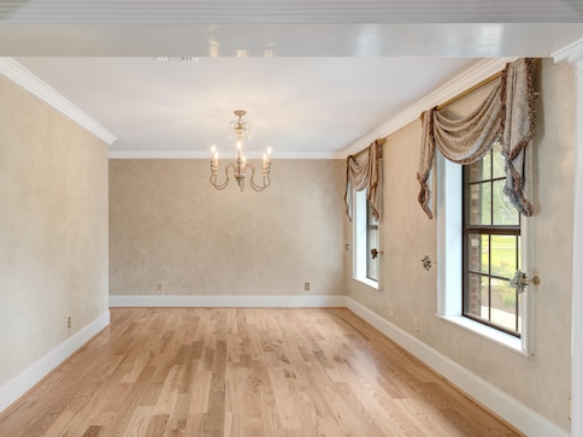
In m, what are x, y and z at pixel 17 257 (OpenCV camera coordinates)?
(-2.17, 0.30, 3.17)

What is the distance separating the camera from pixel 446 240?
386cm

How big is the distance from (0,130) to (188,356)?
2670 millimetres

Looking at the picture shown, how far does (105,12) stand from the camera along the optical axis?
1.81 meters

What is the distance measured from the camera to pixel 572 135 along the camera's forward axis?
2468 millimetres

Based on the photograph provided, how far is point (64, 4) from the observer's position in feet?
5.85

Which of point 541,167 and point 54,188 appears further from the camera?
point 54,188

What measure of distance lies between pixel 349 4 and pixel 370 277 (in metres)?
5.15

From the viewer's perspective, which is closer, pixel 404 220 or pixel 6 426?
pixel 6 426

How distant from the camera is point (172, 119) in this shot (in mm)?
4766

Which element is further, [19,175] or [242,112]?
[242,112]

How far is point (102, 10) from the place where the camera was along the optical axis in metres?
1.80

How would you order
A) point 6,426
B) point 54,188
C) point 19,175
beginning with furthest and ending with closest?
point 54,188 > point 19,175 > point 6,426

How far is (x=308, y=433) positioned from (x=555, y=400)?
4.76 feet

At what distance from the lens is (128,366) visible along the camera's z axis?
12.8 feet

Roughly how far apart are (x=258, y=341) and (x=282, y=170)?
3.13 metres

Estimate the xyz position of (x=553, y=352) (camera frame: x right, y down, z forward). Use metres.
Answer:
(1.52, 0.78, 2.59)

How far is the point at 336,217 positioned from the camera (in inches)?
283

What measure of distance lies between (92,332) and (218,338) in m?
1.51

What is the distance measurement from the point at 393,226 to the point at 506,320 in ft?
6.50

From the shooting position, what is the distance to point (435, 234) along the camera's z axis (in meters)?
4.02

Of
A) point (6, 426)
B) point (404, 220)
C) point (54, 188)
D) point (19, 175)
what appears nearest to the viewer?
point (6, 426)

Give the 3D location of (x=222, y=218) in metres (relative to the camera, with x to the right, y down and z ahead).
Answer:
(-1.16, 0.00, 6.95)
